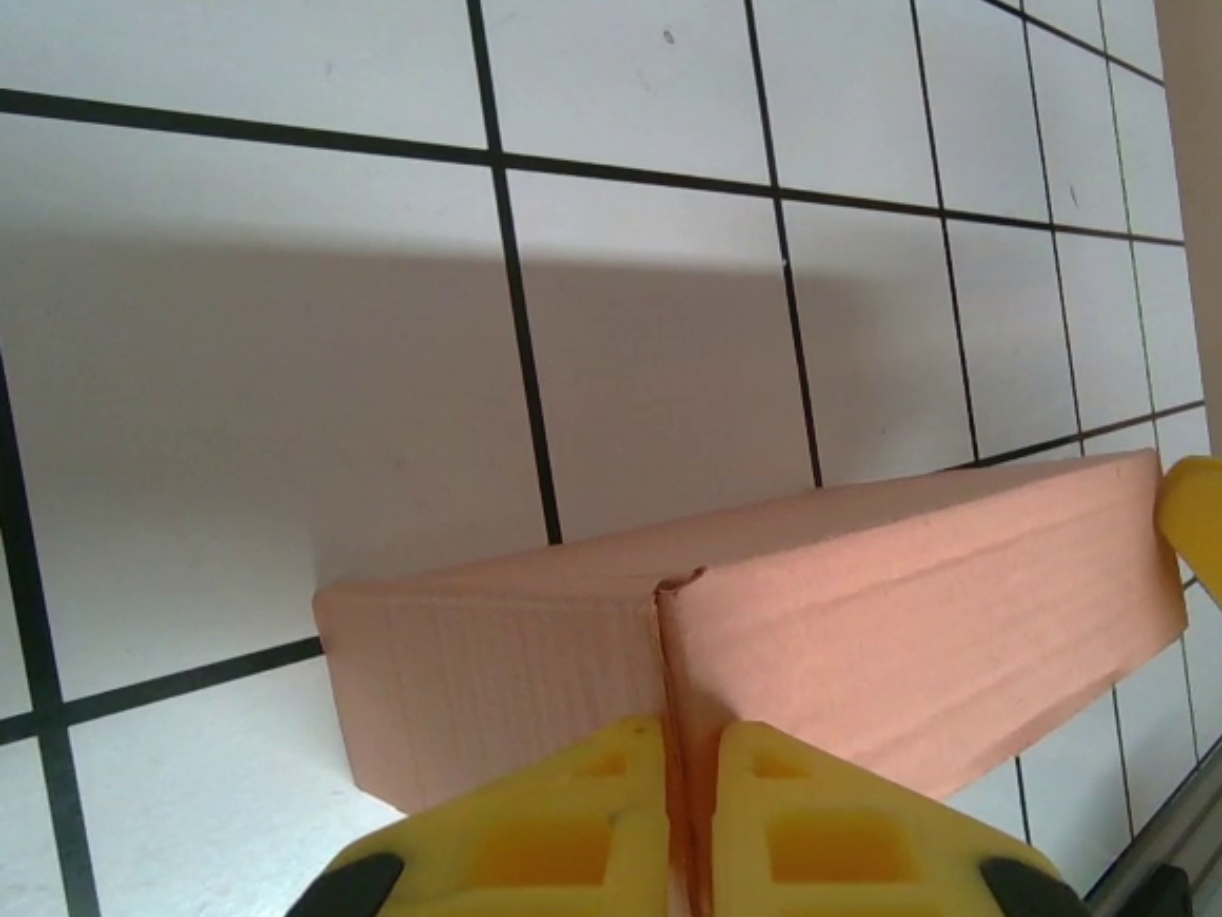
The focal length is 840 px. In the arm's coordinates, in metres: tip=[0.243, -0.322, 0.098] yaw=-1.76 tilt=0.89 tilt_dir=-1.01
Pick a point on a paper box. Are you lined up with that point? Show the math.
Paper box: pixel (915, 627)
Where the gripper would land, going straight down: (511, 718)
Error right in the image ≈ 0.040 m
Error up in the image ≈ 0.014 m
Image right, in the arm's axes = (cos(yaw), sin(yaw)) = (cos(-1.76), sin(-1.76)) = (-0.188, -0.982)
Image up, in the arm's axes = (-sin(yaw), cos(yaw)) = (0.982, -0.188)
Move = error right × image right + error up × image up = 0.040 × (-0.188, -0.982) + 0.014 × (0.982, -0.188) = (0.006, -0.042) m
Goal = tip + move = (0.243, -0.322) + (0.006, -0.042) = (0.249, -0.364) m
Length of the move = √(0.006² + (-0.042)²) = 0.042 m
Lined up (within 0.02 m)? 0.042 ≥ 0.02, so no
